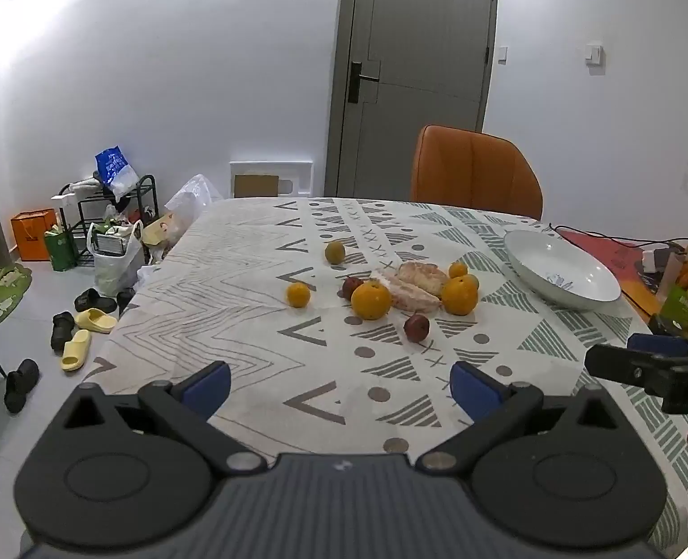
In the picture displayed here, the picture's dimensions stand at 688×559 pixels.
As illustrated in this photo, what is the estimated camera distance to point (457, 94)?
1.59 meters

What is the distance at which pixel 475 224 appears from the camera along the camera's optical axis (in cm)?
58.4

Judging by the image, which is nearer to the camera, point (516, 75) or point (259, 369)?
point (259, 369)

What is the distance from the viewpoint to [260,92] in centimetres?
150.1

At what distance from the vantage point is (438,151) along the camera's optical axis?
845 millimetres

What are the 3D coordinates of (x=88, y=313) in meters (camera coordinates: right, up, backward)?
(-1.211, -0.156, -1.233)

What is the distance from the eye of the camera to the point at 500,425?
6.8 cm

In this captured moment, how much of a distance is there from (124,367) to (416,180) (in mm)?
759

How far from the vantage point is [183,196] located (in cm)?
151.7

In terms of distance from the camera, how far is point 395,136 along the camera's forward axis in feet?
5.58

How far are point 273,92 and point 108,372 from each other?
1.67 m

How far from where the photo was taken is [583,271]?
44.5 cm

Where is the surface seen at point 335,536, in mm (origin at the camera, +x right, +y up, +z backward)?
(-1, -39, -40)

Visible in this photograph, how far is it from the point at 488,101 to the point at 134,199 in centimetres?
208.6

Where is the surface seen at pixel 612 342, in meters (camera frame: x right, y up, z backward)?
(0.347, -0.080, -0.320)

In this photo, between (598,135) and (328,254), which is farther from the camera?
(598,135)

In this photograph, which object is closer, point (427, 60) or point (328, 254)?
point (328, 254)

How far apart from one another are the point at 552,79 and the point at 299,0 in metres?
1.28

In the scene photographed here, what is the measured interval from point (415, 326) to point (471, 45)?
1.89m

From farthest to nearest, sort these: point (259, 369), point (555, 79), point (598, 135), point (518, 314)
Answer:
1. point (555, 79)
2. point (598, 135)
3. point (518, 314)
4. point (259, 369)

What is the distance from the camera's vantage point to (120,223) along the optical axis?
145.1cm

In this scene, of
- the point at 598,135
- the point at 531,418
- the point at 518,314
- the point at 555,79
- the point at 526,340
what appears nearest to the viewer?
the point at 531,418

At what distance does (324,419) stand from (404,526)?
7.55 inches
